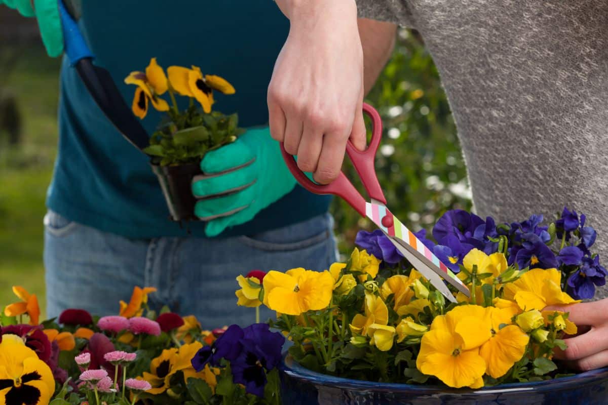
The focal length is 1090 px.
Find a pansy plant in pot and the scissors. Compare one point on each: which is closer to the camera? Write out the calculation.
Pansy plant in pot: at (182, 128), depth ≈ 129.0 cm
Scissors: at (379, 209), depth ≈ 100.2 cm
Comparison: 100.2 < 129.0
Closer: scissors
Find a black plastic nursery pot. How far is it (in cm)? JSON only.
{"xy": [178, 189], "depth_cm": 130.7}
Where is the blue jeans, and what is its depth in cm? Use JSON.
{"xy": [173, 267], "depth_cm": 152.0}
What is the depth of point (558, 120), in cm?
110.6
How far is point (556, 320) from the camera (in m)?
0.92
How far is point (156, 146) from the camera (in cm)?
126.1
